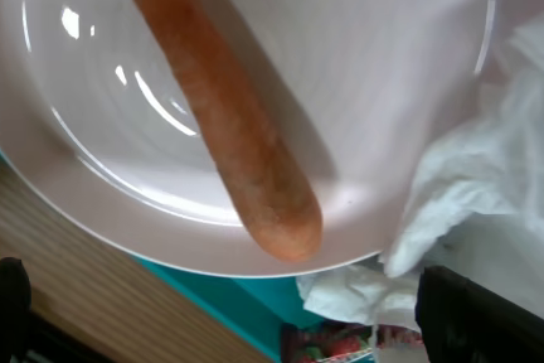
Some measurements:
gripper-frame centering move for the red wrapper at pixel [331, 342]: right by 1.9 in; down by 3.4 in
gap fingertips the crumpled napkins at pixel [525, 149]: 3.7 in
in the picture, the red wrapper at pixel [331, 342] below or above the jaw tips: below
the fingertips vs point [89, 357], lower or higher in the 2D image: higher
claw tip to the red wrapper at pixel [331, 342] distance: 4.3 in
